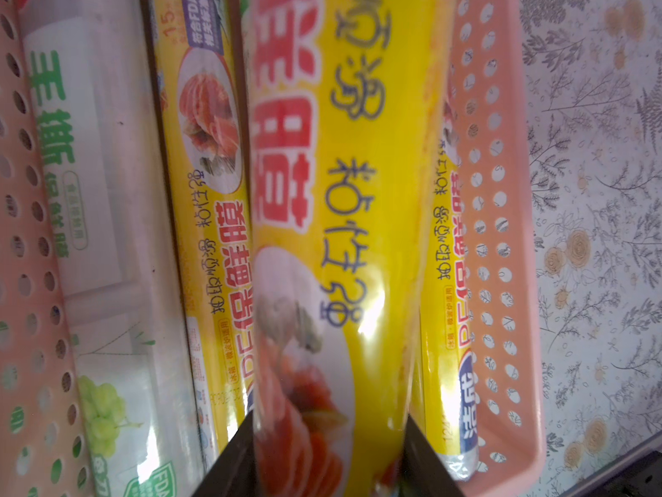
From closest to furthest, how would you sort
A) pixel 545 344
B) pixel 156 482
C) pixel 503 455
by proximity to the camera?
pixel 156 482 < pixel 503 455 < pixel 545 344

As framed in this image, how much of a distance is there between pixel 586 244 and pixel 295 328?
1.206 feet

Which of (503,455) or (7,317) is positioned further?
(503,455)

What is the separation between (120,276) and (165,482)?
92 mm

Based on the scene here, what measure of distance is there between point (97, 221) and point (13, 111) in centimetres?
4.9

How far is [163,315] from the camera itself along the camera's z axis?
0.136m

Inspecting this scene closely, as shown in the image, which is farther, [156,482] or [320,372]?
[156,482]

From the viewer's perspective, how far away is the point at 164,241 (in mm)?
140

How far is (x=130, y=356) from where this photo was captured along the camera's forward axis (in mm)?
127

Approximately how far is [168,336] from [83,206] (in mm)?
65

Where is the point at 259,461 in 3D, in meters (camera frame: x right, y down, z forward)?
(-0.017, 0.048, 0.066)

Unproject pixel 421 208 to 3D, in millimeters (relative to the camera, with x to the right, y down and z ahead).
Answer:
(18, -7, 56)

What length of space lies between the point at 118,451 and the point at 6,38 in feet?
0.546

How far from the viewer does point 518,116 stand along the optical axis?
16.8 cm

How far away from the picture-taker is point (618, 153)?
31.4 cm

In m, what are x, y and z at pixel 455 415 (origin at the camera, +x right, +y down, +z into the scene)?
(0.073, 0.091, 0.162)

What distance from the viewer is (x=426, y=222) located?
0.192 feet

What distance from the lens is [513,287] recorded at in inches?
6.89

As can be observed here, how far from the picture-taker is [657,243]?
0.341m

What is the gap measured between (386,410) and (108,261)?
0.129 metres

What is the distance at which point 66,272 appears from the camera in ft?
0.397

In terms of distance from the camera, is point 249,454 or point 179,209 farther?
point 179,209

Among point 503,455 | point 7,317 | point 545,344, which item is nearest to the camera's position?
point 7,317
